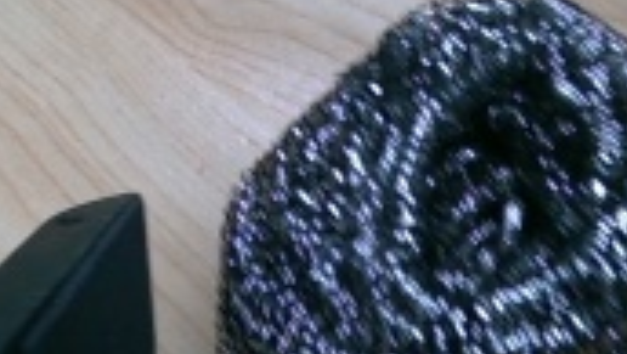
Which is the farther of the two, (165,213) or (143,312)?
(165,213)

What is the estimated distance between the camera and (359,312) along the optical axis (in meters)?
0.076

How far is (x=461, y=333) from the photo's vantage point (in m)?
0.072

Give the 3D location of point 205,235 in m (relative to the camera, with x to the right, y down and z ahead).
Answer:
(-0.018, 0.010, 0.136)

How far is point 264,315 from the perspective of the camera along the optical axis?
0.080 m

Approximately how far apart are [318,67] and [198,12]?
0.091 feet

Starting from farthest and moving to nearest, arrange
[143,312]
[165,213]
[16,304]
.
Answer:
[165,213] → [143,312] → [16,304]

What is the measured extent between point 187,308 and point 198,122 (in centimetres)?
3.6

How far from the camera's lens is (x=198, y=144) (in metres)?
0.145

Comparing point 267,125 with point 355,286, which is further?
point 267,125

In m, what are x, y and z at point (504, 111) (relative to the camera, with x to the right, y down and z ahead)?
(0.020, -0.007, 0.084)

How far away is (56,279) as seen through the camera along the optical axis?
7.8 centimetres

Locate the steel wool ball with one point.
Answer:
(450, 264)

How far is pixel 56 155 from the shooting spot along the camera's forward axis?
0.482ft

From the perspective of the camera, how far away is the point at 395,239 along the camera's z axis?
78mm

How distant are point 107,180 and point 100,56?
0.028 meters

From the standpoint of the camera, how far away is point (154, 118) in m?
0.149
